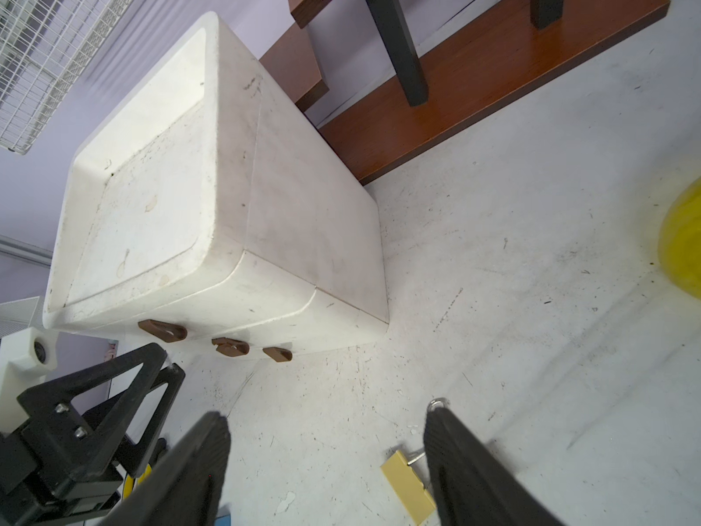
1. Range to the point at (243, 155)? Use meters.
Roughly 0.19 m.
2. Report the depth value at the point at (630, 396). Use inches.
Depth: 10 in.
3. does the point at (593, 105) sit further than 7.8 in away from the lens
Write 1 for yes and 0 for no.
1
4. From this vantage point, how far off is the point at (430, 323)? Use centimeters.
Roughly 34 cm.
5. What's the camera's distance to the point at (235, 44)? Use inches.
I'd estimate 9 in.
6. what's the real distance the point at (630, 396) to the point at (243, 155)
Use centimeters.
Estimated: 34 cm.
